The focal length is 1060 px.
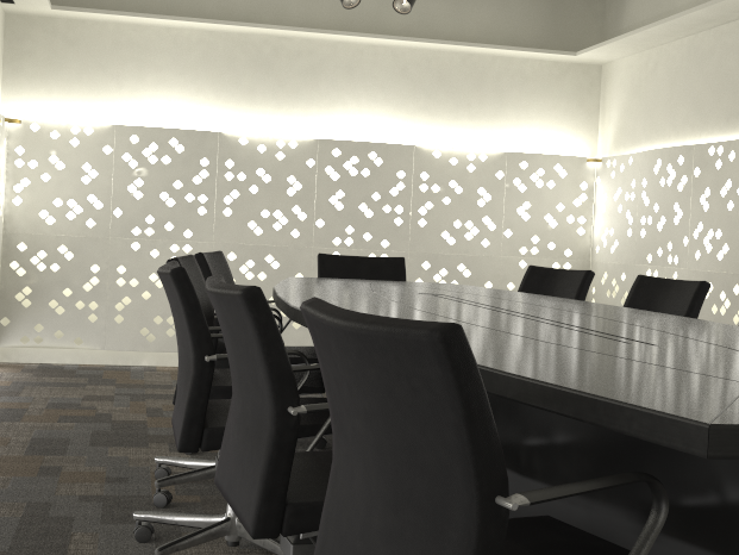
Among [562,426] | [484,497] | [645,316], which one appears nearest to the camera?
[484,497]

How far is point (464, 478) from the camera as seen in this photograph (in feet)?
4.28

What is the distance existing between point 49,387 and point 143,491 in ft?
6.95

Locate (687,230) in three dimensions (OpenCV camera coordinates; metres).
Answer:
(1.67, -0.25, 5.58)

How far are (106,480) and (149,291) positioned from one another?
108 inches

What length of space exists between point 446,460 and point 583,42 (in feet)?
19.3

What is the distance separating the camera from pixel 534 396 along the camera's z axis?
1557mm

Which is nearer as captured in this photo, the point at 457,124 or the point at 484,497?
the point at 484,497

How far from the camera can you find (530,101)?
673cm

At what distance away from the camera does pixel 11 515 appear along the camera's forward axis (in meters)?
3.02

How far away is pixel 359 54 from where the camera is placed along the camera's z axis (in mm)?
6472

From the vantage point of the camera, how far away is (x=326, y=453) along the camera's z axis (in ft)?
7.49

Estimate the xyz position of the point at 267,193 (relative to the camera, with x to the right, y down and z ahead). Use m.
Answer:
(-0.61, -0.50, 6.25)

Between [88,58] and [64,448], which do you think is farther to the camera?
[88,58]

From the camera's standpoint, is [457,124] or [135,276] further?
[457,124]

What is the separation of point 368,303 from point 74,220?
341cm

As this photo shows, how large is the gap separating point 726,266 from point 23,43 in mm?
4051

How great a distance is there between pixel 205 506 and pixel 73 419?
148cm

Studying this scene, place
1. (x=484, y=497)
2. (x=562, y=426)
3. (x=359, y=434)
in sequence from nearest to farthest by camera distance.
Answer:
(x=484, y=497) → (x=359, y=434) → (x=562, y=426)

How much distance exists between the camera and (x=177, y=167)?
20.1 ft

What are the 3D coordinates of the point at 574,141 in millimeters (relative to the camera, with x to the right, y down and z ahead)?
(1317, -878, 6806)

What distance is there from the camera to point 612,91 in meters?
6.66

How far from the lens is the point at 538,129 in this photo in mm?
6751
